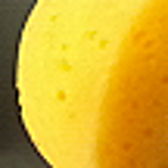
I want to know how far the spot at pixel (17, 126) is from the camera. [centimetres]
roughly 24.2 cm
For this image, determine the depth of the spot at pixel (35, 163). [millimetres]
roughly 237 mm
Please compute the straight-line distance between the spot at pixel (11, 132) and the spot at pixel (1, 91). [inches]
roughly 1.5 in
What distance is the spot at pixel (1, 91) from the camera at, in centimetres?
roughly 24.3 cm
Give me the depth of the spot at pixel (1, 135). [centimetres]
roughly 24.7 cm
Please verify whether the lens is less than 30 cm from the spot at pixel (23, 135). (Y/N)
Y
